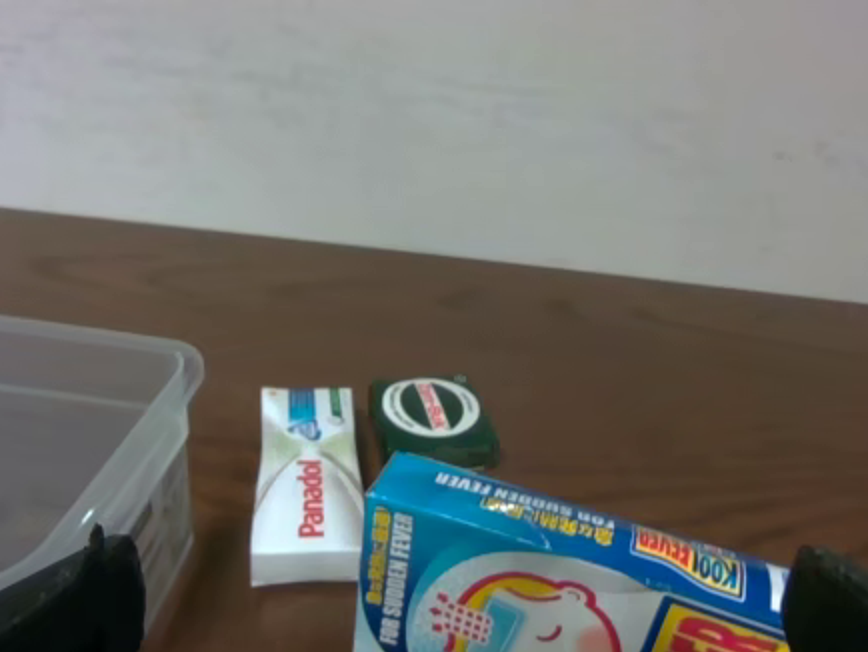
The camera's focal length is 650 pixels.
Operator: Relative to the gripper, how far over to the left or right is the container at pixel column 9, row 419, in metres?
Robot: 0.204 metres to the left
Operator: Do I correct left or right to get aligned with the packet at pixel column 305, row 527?
Robot: left
Operator: camera to the container at pixel column 9, row 419 distance pls
(in metres)
Robot: approximately 0.288 metres
Operator: Say the depth of the packet at pixel column 305, row 527. (in metres)
Robot: approximately 0.281 metres
